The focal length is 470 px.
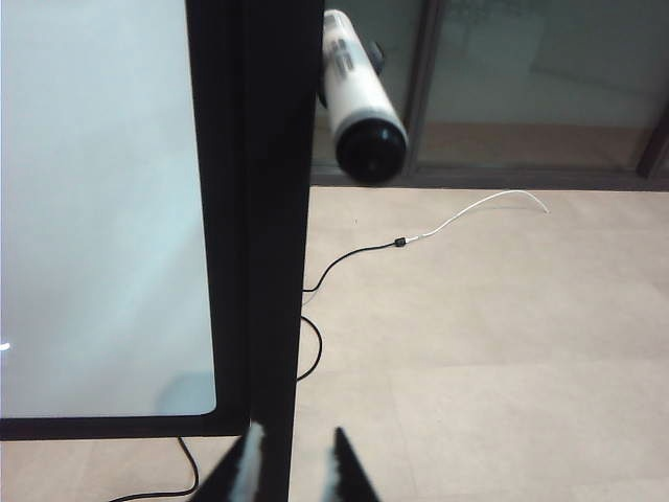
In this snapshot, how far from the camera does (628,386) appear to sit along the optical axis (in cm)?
118.6

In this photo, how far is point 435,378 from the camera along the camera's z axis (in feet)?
3.749

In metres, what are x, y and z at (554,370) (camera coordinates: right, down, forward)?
(0.540, 0.306, 1.205)

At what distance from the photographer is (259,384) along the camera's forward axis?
0.651 feet

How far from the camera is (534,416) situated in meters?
1.083

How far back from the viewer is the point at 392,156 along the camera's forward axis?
9.8cm

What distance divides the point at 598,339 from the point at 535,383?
0.947 ft

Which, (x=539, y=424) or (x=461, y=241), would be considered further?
(x=461, y=241)

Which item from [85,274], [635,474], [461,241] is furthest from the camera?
[461,241]

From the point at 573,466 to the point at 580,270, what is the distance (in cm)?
75.4

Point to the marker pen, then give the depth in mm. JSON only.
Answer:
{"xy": [355, 89], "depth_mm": 110}

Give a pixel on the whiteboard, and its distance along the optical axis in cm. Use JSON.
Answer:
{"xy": [93, 209], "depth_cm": 15.6}

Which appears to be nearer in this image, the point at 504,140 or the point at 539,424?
the point at 539,424

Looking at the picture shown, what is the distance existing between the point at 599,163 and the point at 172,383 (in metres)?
2.157

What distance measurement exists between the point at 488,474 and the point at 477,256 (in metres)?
0.764

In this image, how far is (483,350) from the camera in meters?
1.235

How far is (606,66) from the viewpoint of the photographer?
1732 millimetres

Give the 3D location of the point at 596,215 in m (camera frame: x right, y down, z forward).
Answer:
(0.994, -0.130, 1.856)

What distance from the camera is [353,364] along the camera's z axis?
1151mm
